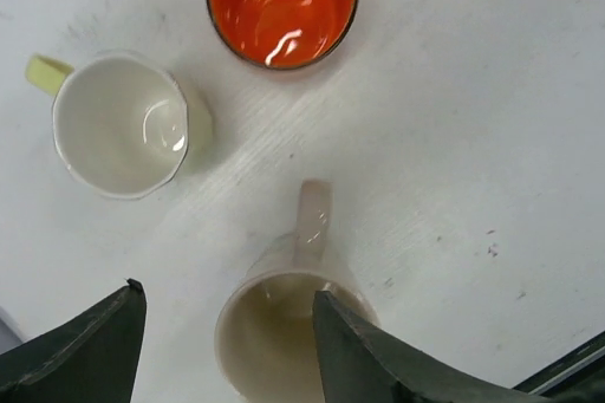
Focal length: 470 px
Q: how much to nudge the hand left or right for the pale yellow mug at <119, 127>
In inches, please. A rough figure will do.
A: 3 inches to the left
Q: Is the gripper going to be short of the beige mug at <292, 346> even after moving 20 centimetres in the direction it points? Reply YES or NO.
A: NO
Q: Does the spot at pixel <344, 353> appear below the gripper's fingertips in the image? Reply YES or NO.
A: YES
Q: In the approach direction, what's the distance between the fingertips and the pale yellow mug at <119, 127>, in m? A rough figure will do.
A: 0.19 metres
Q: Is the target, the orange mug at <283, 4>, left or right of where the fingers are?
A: right
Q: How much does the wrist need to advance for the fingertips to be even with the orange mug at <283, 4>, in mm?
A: 269 millimetres
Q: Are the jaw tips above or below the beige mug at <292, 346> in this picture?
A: above
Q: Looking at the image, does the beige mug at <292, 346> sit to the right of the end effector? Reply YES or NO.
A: YES
